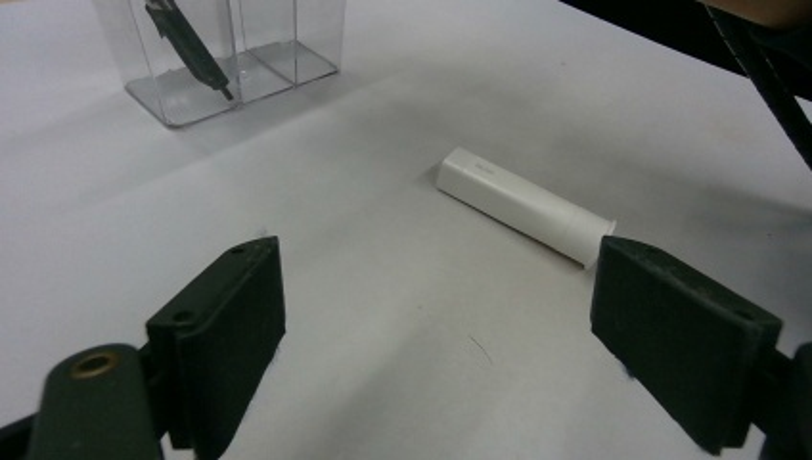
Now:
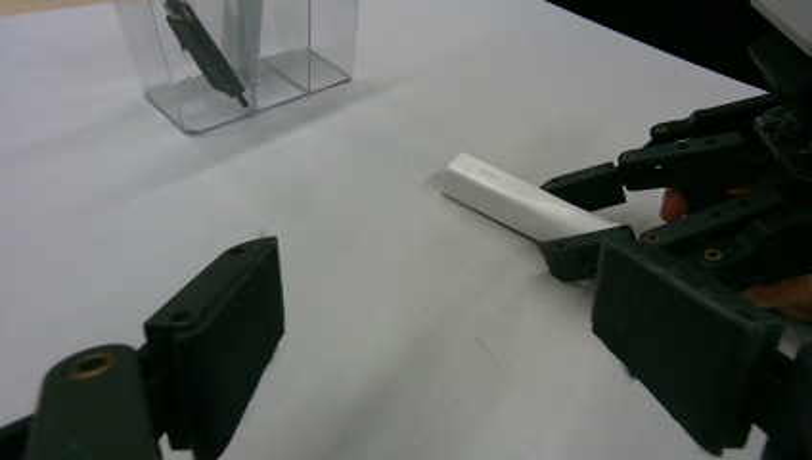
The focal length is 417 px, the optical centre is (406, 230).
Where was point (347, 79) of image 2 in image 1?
[335, 71]
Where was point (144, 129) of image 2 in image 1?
[124, 124]
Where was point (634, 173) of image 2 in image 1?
moved
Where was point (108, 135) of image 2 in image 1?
[86, 130]
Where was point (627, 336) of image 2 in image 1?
on the gripper
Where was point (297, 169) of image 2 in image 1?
[285, 164]
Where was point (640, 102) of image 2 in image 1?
[633, 93]
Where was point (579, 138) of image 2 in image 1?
[572, 130]
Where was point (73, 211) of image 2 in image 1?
[49, 211]
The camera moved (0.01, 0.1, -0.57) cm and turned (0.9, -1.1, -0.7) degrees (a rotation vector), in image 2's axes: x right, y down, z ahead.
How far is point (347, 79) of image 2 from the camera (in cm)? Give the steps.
In image 1: (335, 71)
Lens distortion: small
Corrected for the turn = (335, 71) rotated by (-0.9, 1.1, 0.7) degrees = (345, 78)
Disparity in x = 345 - 347 = -2 px, too small to triangulate
Depth by eye: about 30.3 cm
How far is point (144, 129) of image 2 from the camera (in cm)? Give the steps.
In image 1: (124, 124)
Lens distortion: small
Corrected for the turn = (124, 124) rotated by (-0.9, 1.1, 0.7) degrees = (138, 129)
Disparity in x = 138 - 144 = -6 px, too small to triangulate
Depth by eye: about 23.3 cm
